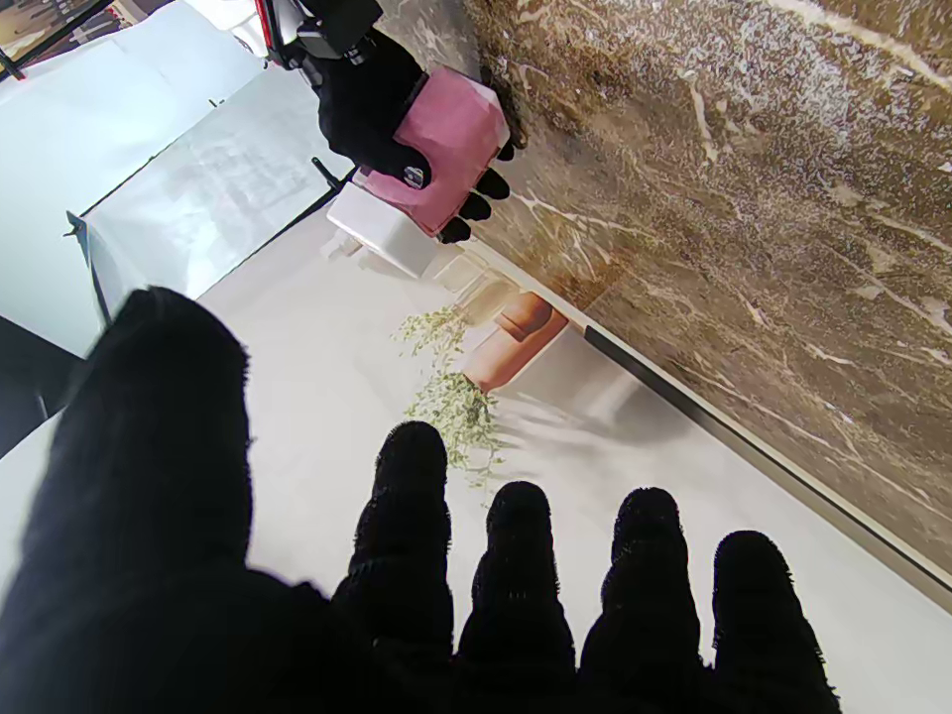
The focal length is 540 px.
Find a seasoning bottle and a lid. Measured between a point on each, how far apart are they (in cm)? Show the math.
Seasoning bottle: at (441, 148), depth ≈ 37.3 cm
Lid: at (382, 234), depth ≈ 37.6 cm
Offset across the image ≈ 7.2 cm
Depth offset = 37.6 - 37.3 = 0.3 cm
Total distance = √(offset across the image² + depth offset²) = √(7.2² + 0.3²) = 7.2 cm
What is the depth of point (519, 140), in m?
0.417
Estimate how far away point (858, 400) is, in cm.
32.5
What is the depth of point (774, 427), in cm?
44.5
